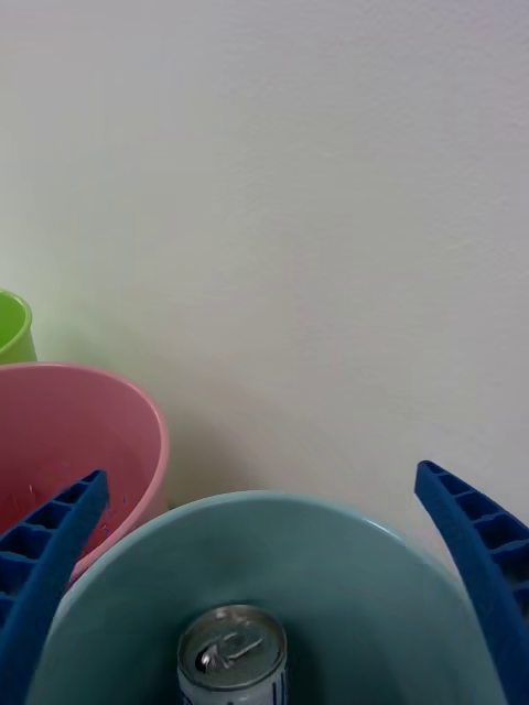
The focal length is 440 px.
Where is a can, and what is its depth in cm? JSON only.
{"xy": [231, 655], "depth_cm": 19.8}
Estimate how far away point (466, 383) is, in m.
0.251
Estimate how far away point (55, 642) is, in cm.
15.3
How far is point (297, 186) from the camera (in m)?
0.258
